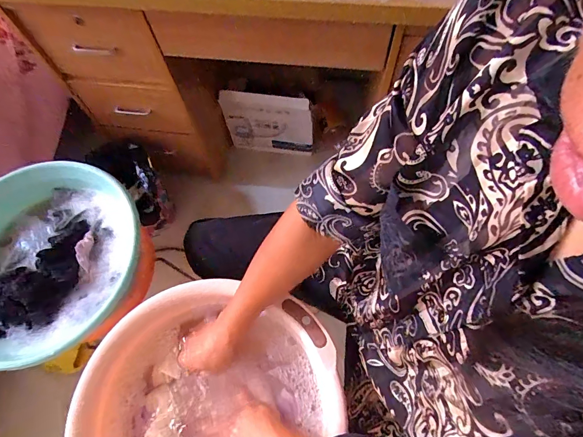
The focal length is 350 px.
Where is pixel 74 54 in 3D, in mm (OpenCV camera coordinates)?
(-502, -379, 801)

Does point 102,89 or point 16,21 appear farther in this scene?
point 102,89

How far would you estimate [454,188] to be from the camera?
0.254 meters

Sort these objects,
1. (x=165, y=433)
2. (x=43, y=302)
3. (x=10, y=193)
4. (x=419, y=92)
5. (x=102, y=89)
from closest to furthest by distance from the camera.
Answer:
(x=419, y=92), (x=165, y=433), (x=43, y=302), (x=10, y=193), (x=102, y=89)

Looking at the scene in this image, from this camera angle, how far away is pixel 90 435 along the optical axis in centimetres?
47.7

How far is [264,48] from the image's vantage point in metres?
0.669

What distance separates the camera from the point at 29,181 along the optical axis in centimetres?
64.5

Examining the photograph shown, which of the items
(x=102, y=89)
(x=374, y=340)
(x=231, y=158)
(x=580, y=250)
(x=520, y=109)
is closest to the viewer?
(x=580, y=250)

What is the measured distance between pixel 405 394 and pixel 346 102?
100.4 centimetres

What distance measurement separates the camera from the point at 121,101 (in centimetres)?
92.6

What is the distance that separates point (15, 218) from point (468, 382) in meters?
0.780

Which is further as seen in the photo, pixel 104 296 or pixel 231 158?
pixel 231 158

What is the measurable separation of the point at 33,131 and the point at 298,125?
30.79 inches

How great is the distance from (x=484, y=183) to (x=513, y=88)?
0.059m

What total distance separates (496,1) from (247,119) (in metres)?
1.028

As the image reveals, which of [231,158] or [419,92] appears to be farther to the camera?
[231,158]

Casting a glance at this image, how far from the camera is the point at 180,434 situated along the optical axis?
0.492m

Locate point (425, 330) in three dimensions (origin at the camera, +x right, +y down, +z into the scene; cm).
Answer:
(12.1, 10.2, 31.7)

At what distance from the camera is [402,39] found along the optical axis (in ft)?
2.100

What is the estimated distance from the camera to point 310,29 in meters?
0.621

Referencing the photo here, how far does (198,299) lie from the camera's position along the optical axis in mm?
547

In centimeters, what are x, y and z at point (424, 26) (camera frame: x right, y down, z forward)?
(23.8, -34.5, 62.8)

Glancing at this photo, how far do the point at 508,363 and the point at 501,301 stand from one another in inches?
1.49
